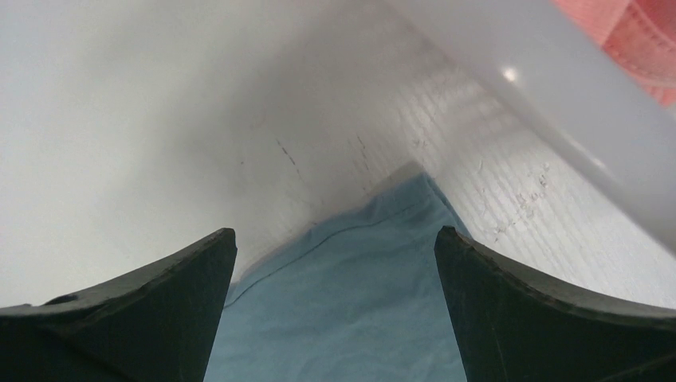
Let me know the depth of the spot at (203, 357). ~11.4 centimetres
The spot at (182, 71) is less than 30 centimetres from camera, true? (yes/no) Yes
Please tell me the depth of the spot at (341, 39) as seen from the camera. ~14.9 centimetres
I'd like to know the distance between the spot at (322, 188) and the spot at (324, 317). ~7.8 centimetres
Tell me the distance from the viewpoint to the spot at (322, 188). ~17.2 centimetres
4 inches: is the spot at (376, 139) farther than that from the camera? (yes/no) Yes
